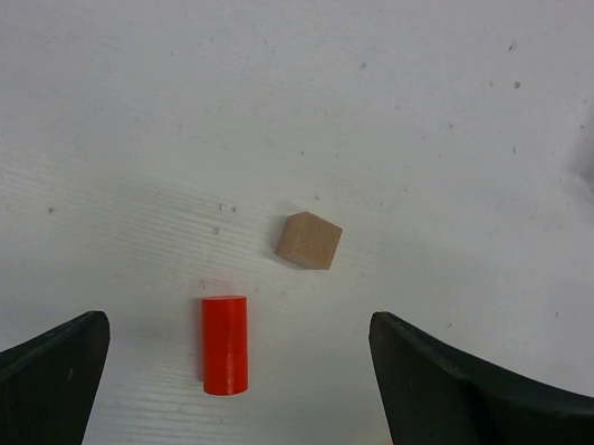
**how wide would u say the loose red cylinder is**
About 2.4 centimeters

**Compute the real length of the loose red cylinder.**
About 5.2 centimeters

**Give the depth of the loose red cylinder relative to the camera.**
About 22.5 centimeters

